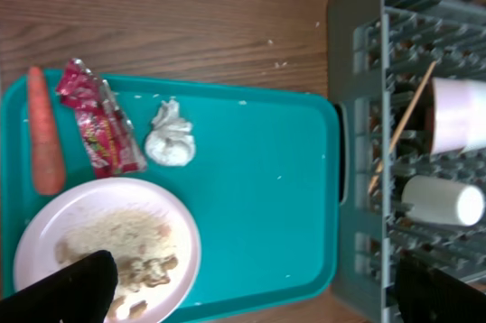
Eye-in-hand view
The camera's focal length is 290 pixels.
Input: Measuring the gap starting at the red wrapper and ending at the gripper, which direction would the ruler point, from the camera's view, left or right?
Output: right
Input: Reading the image line by line, starting at the top like a page of text, which of the carrot or the red wrapper comes earlier?
Output: the red wrapper
Input: If the carrot were slid right in the camera's view with the gripper held still, would the two get closer?
Output: yes
Input: Does the left side of the frame lie nearer to the carrot than the right side does?
Output: yes
